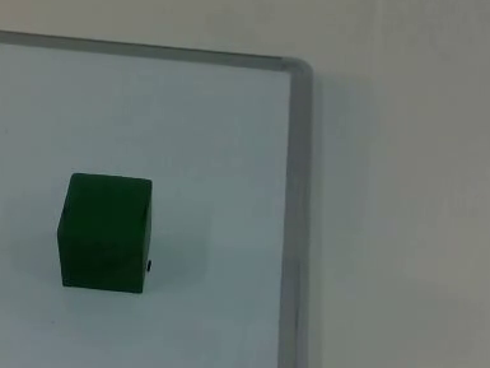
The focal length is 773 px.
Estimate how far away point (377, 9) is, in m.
0.67
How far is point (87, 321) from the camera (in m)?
0.45
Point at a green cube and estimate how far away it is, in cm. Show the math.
Pixel: (106, 233)
Edges: (99, 289), (108, 176)
Apparent size = sqrt((108 - 99)**2 + (289 - 176)**2) = 113 px
Physical size ~ 6.8 cm
Distance from the camera = focal length * physical size / apparent size = 773 * 6.8 / 113 = 46.5 cm
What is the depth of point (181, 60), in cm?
61.5
